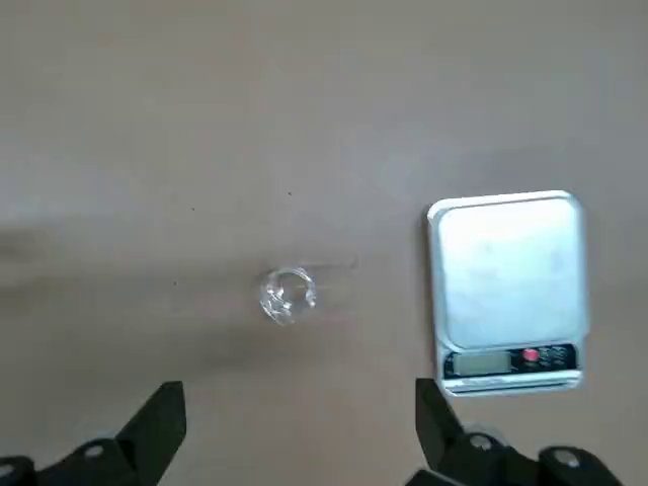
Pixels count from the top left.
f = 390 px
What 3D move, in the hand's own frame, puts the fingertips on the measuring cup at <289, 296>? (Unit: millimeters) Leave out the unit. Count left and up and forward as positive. [31, -29, 256]
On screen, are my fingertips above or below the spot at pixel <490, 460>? above
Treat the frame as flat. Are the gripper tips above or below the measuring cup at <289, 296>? below
